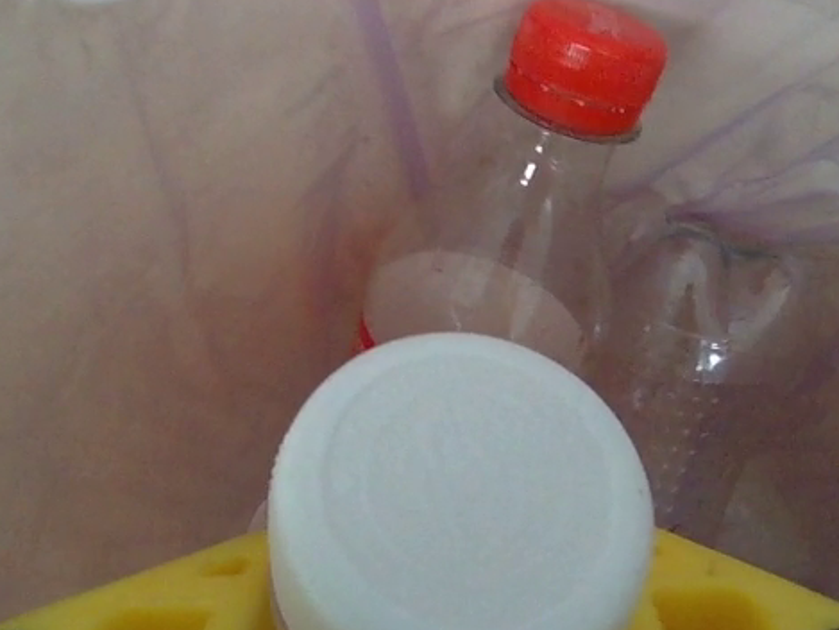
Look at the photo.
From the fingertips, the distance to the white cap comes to 3.4 cm.
